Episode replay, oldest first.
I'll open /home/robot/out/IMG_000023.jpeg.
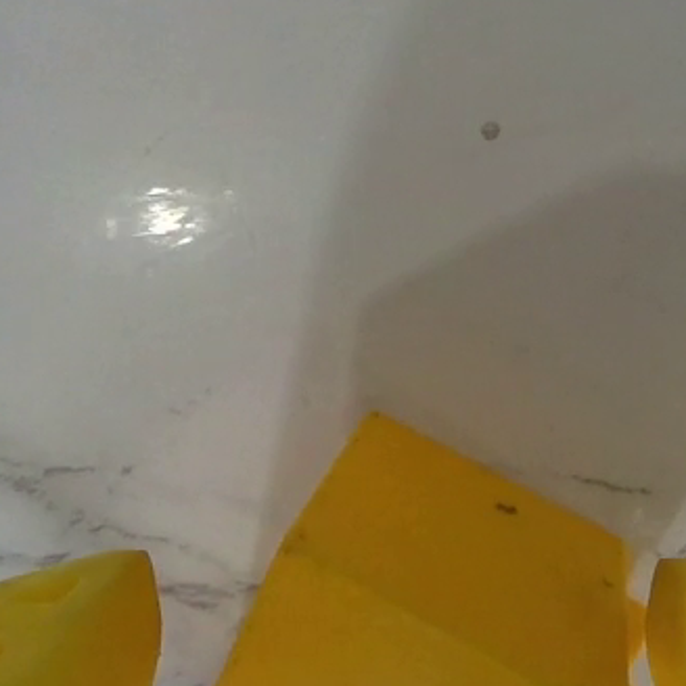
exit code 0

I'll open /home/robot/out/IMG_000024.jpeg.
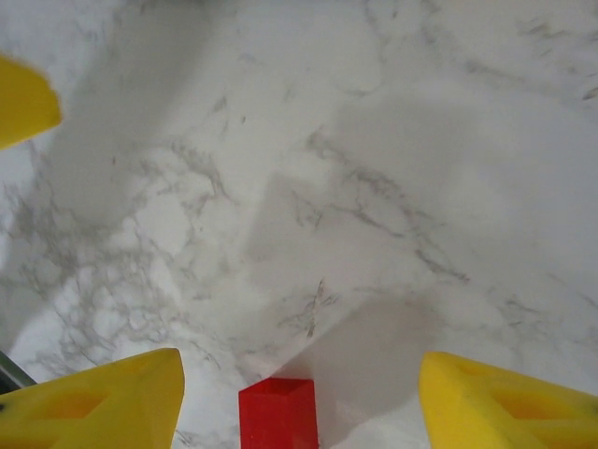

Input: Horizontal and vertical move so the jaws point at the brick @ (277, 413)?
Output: 0.01 metres to the left and 0.09 metres down
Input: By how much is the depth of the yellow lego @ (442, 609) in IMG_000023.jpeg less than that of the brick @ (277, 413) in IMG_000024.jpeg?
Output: 0.11 metres
